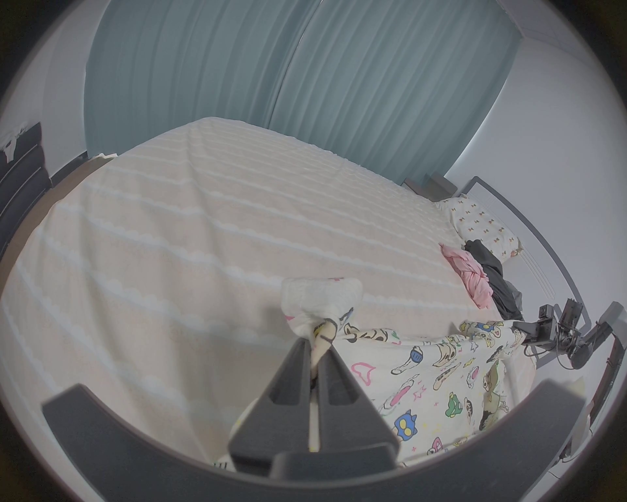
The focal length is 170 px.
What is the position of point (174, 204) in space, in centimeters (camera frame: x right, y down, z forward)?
(-22.4, -7.6, 22.1)

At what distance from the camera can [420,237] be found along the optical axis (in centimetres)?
54.0

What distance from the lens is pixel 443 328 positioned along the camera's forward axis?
0.268m

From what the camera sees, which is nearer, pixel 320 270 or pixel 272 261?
pixel 272 261

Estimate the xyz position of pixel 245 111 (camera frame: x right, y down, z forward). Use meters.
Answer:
(-0.419, -0.862, 0.815)

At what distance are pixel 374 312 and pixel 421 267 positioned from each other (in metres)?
0.254

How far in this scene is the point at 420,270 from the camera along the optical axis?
1.266ft

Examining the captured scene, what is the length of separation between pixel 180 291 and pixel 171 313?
0.026 metres

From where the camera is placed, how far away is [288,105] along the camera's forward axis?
32.60 inches

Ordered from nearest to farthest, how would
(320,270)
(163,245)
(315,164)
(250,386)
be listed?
(250,386), (163,245), (320,270), (315,164)

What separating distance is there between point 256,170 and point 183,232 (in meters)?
0.274

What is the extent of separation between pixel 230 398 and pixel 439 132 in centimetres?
182.0

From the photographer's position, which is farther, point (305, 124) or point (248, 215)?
point (305, 124)

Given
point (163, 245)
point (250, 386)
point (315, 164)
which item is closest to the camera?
point (250, 386)

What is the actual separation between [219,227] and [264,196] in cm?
13.2

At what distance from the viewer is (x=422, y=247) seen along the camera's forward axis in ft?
1.602

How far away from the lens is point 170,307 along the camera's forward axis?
0.136 metres

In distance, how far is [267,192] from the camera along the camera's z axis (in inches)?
13.55

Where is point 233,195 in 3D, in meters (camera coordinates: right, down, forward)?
(-0.151, -0.107, 0.296)

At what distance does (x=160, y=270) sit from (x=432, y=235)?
33.09 inches

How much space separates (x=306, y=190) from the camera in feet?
1.379

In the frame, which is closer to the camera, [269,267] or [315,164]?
[269,267]

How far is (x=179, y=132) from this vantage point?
16.43 inches
